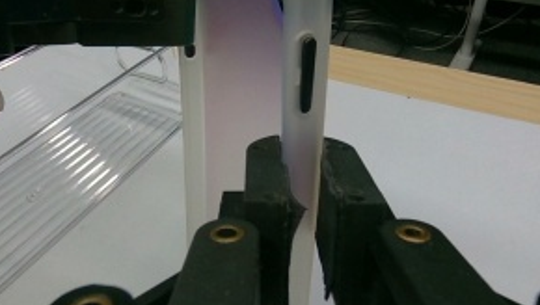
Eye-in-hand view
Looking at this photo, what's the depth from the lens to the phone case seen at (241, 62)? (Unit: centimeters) 12.2 cm.
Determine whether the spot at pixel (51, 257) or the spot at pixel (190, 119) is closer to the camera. The spot at pixel (190, 119).
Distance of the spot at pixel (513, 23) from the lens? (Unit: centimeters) 160.4 cm.
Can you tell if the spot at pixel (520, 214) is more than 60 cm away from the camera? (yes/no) No.
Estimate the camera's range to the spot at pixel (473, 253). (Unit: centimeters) 23.1 cm.
